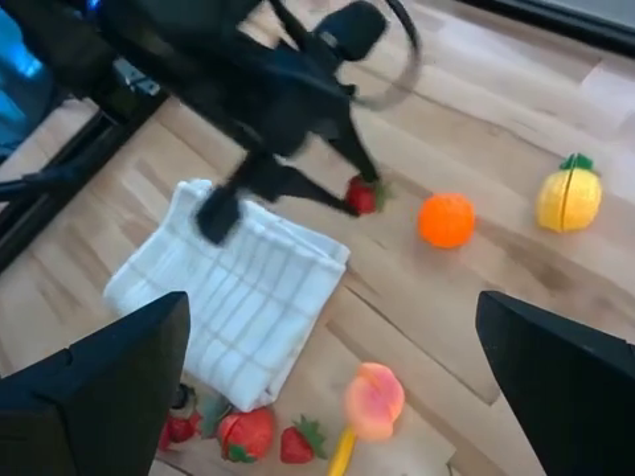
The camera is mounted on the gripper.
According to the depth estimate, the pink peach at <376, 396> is 352 mm from the camera.
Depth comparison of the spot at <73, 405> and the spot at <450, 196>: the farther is the spot at <450, 196>.
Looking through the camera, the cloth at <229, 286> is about 448 mm away.
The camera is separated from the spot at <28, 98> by 2155 mm.
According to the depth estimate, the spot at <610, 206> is 392 mm from the camera.
